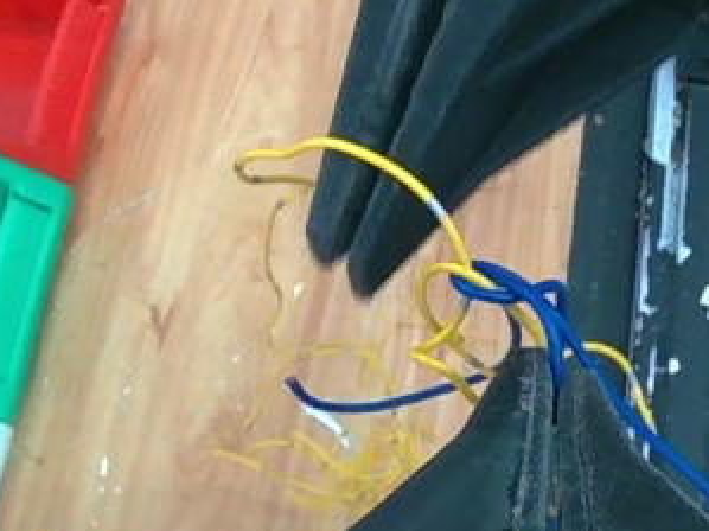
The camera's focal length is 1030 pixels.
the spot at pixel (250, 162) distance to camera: 554 mm
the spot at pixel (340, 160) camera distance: 151 mm
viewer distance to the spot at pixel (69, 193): 554 mm
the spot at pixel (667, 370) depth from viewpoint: 507 mm
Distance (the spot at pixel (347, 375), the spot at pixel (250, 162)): 123 mm
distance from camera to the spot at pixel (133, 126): 594 mm
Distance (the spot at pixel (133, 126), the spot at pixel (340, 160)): 462 mm
